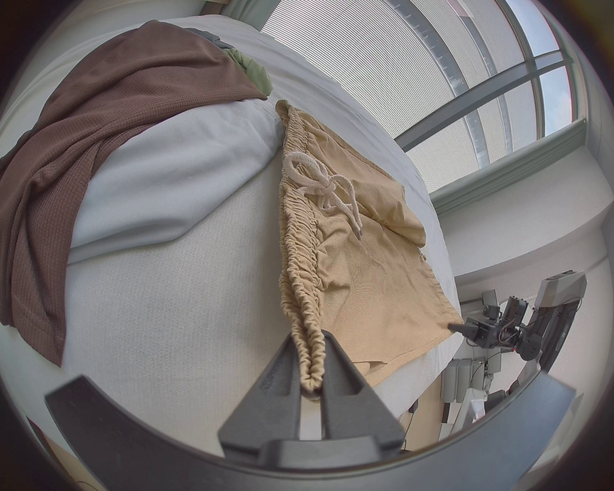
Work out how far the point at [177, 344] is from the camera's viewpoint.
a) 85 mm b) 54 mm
a)
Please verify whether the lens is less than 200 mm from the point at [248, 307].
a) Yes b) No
a)
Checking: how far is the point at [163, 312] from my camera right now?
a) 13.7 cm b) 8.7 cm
b)
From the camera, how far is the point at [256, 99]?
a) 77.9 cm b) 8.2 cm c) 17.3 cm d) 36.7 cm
c)
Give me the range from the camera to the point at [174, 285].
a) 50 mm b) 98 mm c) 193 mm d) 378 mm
b)
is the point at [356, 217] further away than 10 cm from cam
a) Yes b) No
a)
